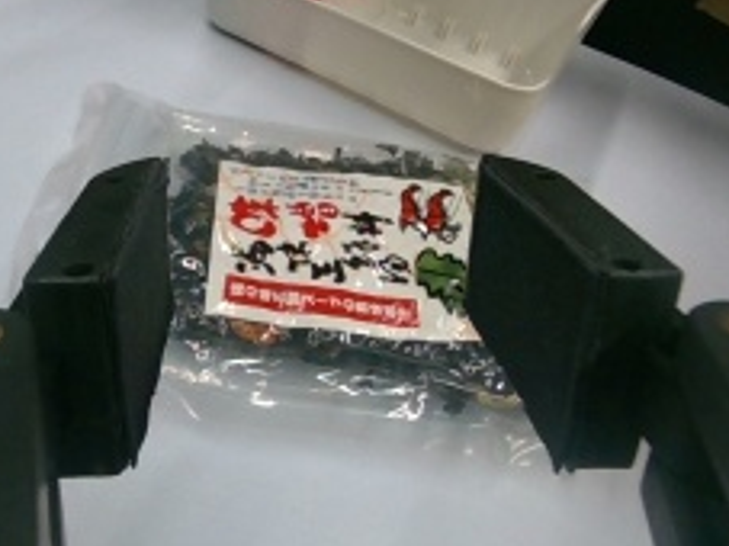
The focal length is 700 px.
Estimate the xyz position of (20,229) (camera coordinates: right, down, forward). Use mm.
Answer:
(-147, -18, 282)

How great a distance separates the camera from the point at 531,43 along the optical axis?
483mm

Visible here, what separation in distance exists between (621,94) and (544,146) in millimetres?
122

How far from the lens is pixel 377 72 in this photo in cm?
40.4

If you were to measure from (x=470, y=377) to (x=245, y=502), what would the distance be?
0.320ft

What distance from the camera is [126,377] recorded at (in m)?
0.079

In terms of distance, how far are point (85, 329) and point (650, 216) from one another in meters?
0.407

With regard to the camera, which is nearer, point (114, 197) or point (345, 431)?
point (114, 197)

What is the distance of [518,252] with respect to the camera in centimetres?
9.8

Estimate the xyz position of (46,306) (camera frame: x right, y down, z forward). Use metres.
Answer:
(-0.035, 0.004, 0.073)

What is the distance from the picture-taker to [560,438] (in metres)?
0.091

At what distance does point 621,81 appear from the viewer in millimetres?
551

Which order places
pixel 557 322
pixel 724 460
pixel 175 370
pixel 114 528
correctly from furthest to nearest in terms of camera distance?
pixel 175 370 > pixel 114 528 > pixel 557 322 > pixel 724 460

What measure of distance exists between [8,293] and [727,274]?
1.214 ft

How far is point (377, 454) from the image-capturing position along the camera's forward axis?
262 millimetres

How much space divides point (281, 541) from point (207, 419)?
4.9cm

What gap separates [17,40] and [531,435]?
13.55 inches

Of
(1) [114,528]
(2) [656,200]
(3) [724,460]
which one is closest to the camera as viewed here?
(3) [724,460]

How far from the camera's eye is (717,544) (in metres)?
0.070

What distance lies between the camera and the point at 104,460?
81 millimetres

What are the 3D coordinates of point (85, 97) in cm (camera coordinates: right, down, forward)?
(-15.0, -9.4, 35.6)

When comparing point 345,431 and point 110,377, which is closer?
point 110,377

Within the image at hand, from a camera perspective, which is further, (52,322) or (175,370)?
(175,370)
